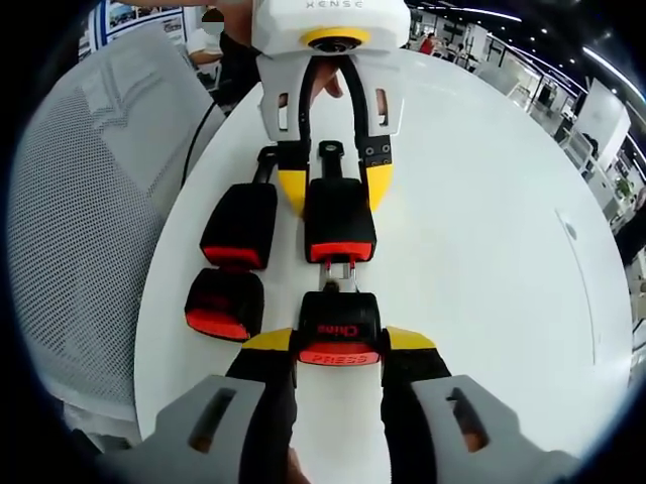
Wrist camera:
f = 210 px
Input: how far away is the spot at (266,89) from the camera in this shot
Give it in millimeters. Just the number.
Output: 108
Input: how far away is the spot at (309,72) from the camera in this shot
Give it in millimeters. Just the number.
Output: 110
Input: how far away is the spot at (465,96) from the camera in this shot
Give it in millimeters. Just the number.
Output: 421
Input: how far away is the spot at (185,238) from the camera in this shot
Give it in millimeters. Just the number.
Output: 171
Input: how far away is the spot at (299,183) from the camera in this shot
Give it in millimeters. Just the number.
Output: 152
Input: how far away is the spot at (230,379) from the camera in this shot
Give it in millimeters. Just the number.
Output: 59
